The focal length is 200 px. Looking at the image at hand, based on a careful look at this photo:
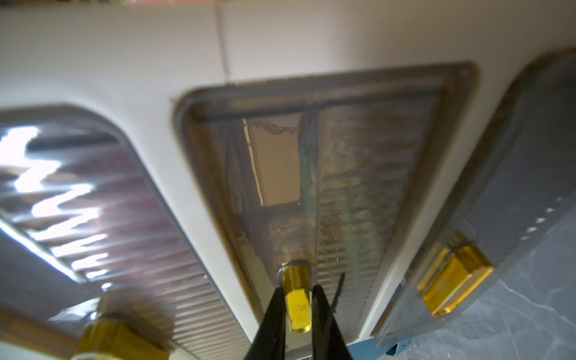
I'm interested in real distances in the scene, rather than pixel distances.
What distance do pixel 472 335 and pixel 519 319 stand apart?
1.80 inches

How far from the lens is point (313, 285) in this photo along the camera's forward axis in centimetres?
10.1

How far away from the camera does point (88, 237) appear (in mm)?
58

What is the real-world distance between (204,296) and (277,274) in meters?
0.03

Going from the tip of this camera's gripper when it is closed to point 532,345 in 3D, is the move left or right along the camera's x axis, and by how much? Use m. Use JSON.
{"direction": "right", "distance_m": 0.140}

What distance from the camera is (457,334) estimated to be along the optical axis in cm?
17.1

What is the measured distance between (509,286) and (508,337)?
34mm

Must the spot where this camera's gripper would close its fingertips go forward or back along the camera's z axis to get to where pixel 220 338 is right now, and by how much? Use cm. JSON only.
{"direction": "forward", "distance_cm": 2.3}

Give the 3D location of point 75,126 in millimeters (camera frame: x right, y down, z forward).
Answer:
(-46, -11, 43)

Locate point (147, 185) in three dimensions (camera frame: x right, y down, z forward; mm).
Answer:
(-38, 1, 52)

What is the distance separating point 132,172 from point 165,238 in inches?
0.97

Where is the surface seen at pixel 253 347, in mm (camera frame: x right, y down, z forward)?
(-13, 47, 62)

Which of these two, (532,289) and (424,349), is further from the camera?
(424,349)

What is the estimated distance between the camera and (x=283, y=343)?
0.246 feet

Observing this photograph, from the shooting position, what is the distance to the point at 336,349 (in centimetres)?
6.0

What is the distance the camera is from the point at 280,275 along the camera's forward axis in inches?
3.63

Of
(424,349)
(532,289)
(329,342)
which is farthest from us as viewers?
(424,349)

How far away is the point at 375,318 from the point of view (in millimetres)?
141

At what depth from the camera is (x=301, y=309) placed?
85mm

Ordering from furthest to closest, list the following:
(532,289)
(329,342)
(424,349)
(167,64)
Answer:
(424,349) > (532,289) > (329,342) > (167,64)

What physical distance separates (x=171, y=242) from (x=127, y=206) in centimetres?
1.7

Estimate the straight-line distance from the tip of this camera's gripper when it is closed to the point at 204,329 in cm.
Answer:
5.5

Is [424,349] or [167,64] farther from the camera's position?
[424,349]

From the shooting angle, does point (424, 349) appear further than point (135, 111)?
Yes

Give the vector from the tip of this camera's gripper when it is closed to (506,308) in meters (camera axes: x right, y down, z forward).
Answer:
(0.136, 0.026, 0.035)

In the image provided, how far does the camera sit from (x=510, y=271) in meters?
0.12
